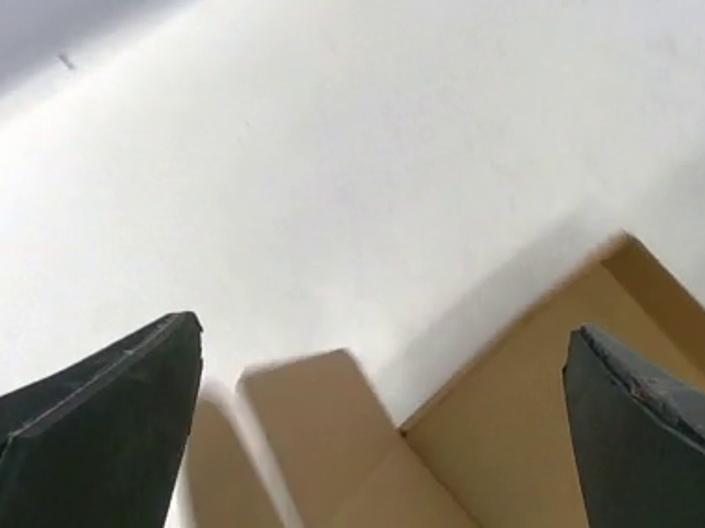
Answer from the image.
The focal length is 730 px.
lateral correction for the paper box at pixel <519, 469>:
8 cm to the right
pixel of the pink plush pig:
not in frame
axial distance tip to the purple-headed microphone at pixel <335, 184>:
can't see any purple-headed microphone
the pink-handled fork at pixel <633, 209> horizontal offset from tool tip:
no pink-handled fork in this image
